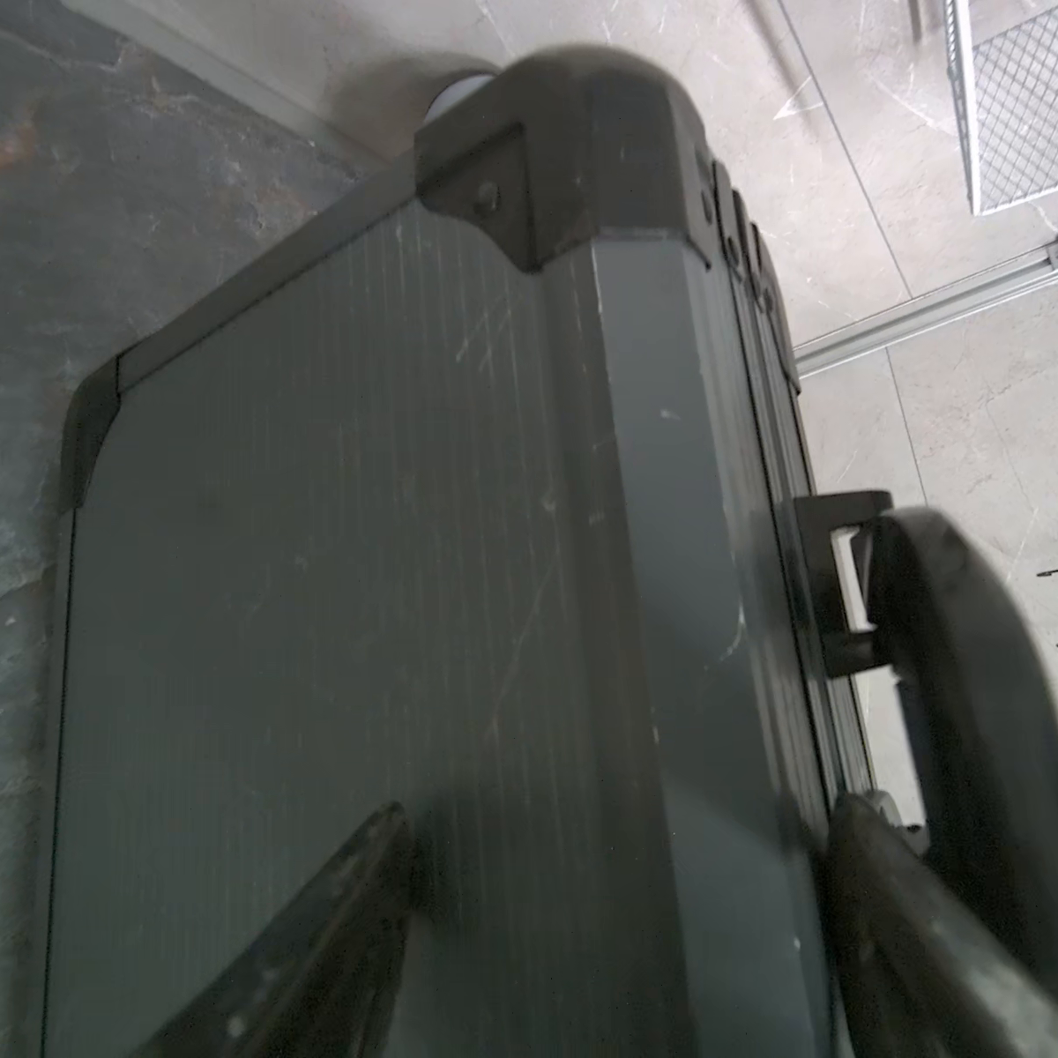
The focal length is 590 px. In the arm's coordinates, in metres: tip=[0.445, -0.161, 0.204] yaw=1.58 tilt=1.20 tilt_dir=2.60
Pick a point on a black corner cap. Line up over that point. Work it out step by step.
Black corner cap: at (569, 156)
Where the gripper would land: (159, 831)
Offset right in the image ~ -0.040 m (measured in the arm's xy plane; from this camera angle, the point appears right of the landing spot)
Offset up in the image ~ 0.092 m
Image right, in the arm's axes = (cos(yaw), sin(yaw)) = (cos(1.58), sin(1.58)) = (-0.009, 1.000)
Image up, in the arm's axes = (-sin(yaw), cos(yaw)) = (-1.000, -0.009)
Move = offset right * image right + offset up * image up = -0.040 * (-0.009, 1.000) + 0.092 * (-1.000, -0.009) = (-0.092, -0.041) m
Goal = tip + move = (0.445, -0.161) + (-0.092, -0.041) = (0.353, -0.202) m
Length of the move = sqrt((-0.092)**2 + (-0.041)**2) = 0.101 m
Already lined up (within 0.02 m)? 0.101 >= 0.02, so no
